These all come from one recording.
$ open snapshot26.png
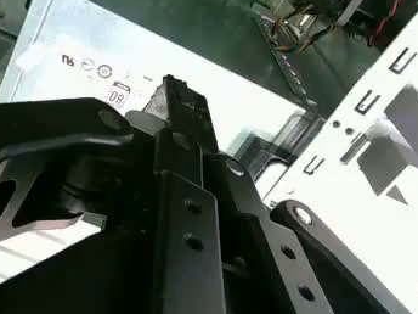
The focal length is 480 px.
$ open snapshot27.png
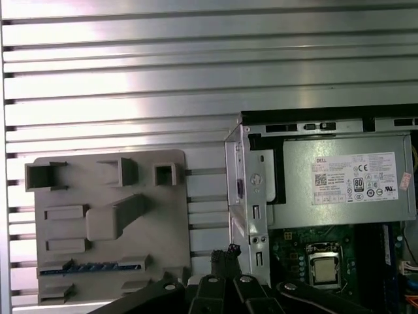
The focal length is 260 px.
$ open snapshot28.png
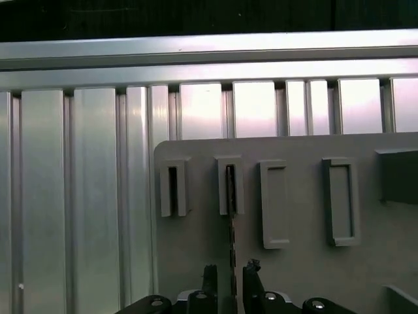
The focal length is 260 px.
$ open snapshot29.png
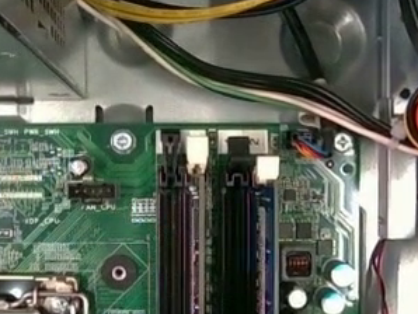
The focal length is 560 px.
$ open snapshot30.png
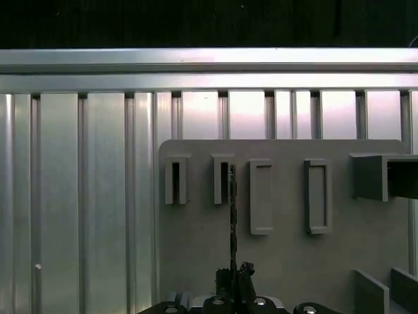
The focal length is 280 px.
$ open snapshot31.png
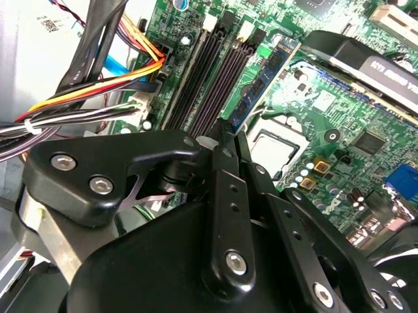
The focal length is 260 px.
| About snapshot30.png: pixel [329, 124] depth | 23.8 cm |
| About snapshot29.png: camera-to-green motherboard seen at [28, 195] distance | 18.0 cm |
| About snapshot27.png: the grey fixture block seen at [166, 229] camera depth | 37.2 cm |
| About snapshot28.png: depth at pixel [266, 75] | 19.2 cm |
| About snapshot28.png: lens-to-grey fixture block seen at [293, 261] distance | 17.2 cm |
